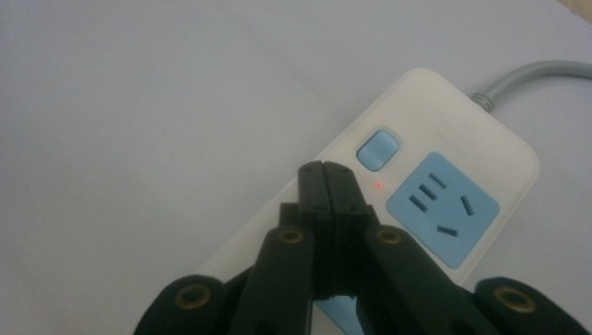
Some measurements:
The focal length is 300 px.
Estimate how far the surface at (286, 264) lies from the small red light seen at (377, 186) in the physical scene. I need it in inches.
The estimated distance from the surface at (286, 264) to the small red light seen at (377, 186) is 2.5 in.
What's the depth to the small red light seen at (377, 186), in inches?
The range from the camera to the small red light seen at (377, 186) is 4.6 in.
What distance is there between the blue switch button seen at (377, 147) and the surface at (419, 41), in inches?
The 3D distance between the blue switch button seen at (377, 147) and the surface at (419, 41) comes to 3.8 in.
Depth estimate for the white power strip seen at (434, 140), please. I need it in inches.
The distance between the camera and the white power strip seen at (434, 140) comes out to 4.9 in.
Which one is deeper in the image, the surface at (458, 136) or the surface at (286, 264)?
Ranking the surface at (286, 264) and the surface at (458, 136) by depth, the farther comes out as the surface at (458, 136).
